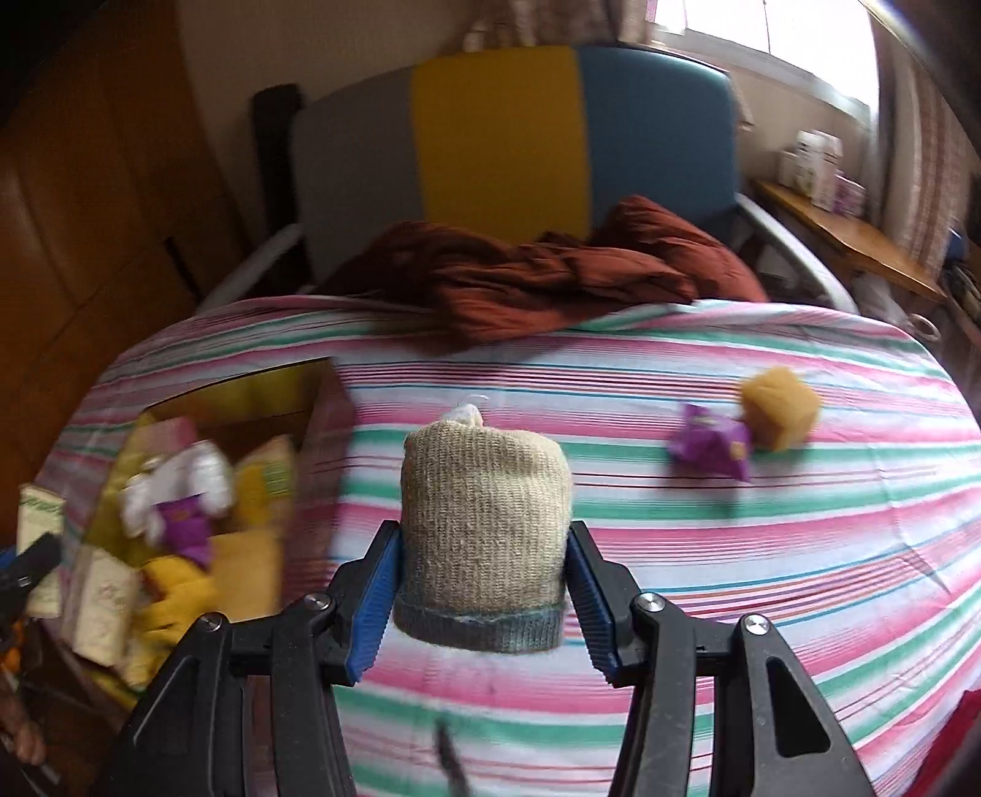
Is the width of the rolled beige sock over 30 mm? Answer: yes
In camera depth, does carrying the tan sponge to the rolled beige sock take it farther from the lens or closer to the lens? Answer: closer
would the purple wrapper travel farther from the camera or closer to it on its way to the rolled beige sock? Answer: closer
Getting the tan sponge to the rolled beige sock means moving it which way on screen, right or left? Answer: left
